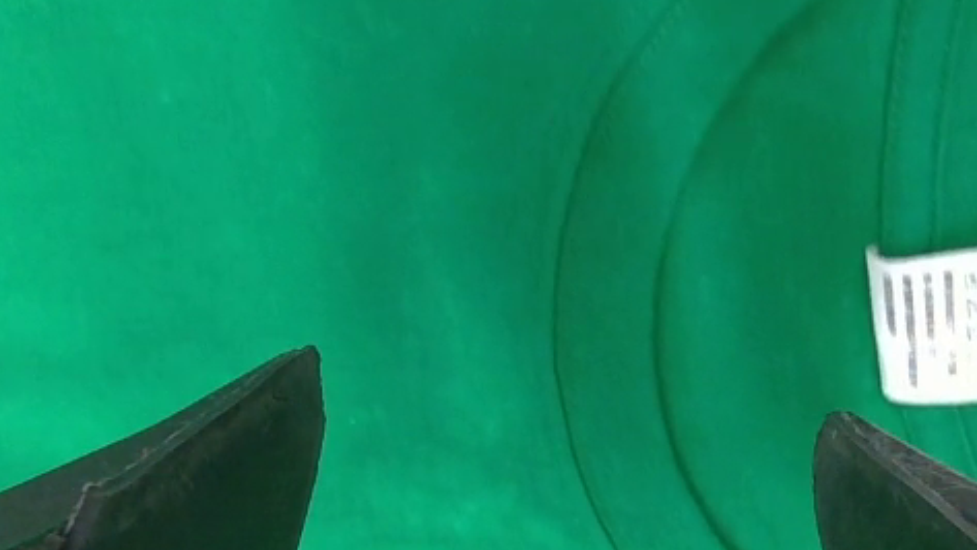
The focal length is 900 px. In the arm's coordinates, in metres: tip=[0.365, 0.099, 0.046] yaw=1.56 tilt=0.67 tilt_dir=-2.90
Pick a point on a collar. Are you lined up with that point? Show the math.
Collar: at (610, 284)
Where the gripper would land if lowered vertically: (591, 373)
Gap right in the picture ≈ 0.004 m
Gap up in the picture ≈ 0.018 m
Picture right, in the arm's axes = (cos(yaw), sin(yaw)) = (cos(1.56), sin(1.56)) = (0.011, 1.000)
Picture up, in the arm's axes = (-sin(yaw), cos(yaw)) = (-1.000, 0.011)
Move = gap right × picture right + gap up × picture up = 0.004 × (0.011, 1.000) + 0.018 × (-1.000, 0.011) = (-0.018, 0.004) m
New position = tip + move = (0.365, 0.099) + (-0.018, 0.004) = (0.347, 0.103) m
Distance to move = √((-0.018)² + 0.004²) = 0.018 m
Lined up (within 0.02 m)? 0.018 < 0.02, so yes
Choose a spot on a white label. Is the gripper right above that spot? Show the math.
White label: at (955, 325)
Where the gripper would land if lowered vertically: (591, 373)
Gap right in the picture ≈ 0.069 m
Gap up in the picture ≈ 0.013 m
Picture right, in the arm's axes = (cos(yaw), sin(yaw)) = (cos(1.56), sin(1.56)) = (0.011, 1.000)
Picture up, in the arm's axes = (-sin(yaw), cos(yaw)) = (-1.000, 0.011)
Move = gap right × picture right + gap up × picture up = 0.069 × (0.011, 1.000) + 0.013 × (-1.000, 0.011) = (-0.012, 0.069) m
New position = tip + move = (0.365, 0.099) + (-0.012, 0.069) = (0.353, 0.168) m
Distance to move = √((-0.012)² + 0.069²) = 0.070 m
Lined up (within 0.02 m)? 0.070 ≥ 0.02, so no
